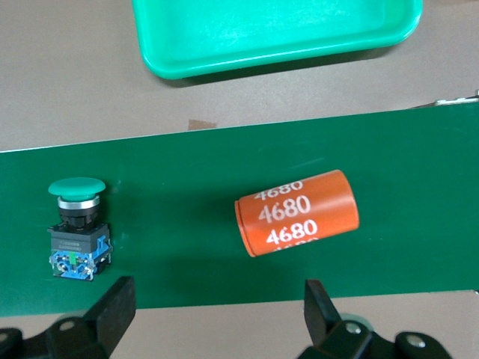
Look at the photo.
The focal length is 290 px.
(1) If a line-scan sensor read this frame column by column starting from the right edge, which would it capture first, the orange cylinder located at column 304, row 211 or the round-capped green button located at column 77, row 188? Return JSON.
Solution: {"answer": "the orange cylinder"}
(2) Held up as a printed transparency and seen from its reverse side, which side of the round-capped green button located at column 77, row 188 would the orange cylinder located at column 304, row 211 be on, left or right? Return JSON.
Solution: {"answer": "left"}
